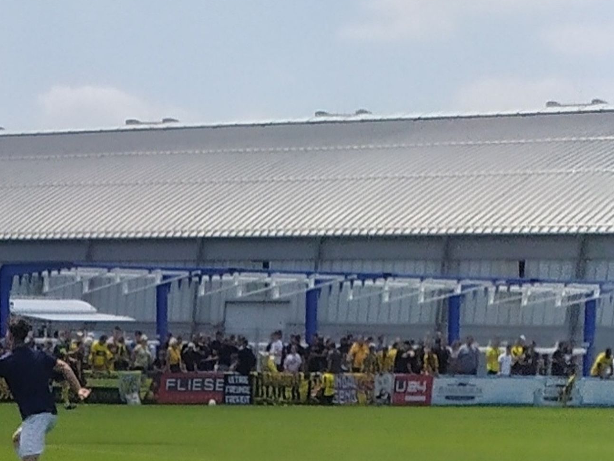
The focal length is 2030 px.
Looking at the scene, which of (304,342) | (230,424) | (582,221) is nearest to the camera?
(230,424)

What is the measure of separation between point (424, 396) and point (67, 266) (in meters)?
9.21

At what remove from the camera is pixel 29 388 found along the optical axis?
18.1 metres

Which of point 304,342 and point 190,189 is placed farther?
point 190,189

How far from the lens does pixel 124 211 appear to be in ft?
251

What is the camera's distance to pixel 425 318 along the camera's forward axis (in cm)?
7067

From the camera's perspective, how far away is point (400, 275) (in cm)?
5611

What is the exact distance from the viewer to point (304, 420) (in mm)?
35849

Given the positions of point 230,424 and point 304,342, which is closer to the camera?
point 230,424

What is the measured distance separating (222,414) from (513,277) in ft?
99.5

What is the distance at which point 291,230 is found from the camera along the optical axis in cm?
7141

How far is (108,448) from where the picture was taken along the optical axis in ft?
88.5

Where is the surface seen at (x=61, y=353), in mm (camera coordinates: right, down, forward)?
(-4969, 2480, 41154)

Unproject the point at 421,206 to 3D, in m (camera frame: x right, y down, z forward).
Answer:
(4.03, -0.85, 70.99)

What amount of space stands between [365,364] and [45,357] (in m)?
29.5

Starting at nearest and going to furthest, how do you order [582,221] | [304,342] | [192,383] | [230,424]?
[230,424] < [192,383] < [304,342] < [582,221]

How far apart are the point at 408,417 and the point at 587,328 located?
22.6 meters

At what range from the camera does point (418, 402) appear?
44731mm

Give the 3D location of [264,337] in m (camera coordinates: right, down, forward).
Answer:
(-1.51, 3.75, 71.61)

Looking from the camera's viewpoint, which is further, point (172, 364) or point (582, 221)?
point (582, 221)

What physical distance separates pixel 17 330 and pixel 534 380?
95.7 ft

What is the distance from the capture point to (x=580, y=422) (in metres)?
36.7

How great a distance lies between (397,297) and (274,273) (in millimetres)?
10701
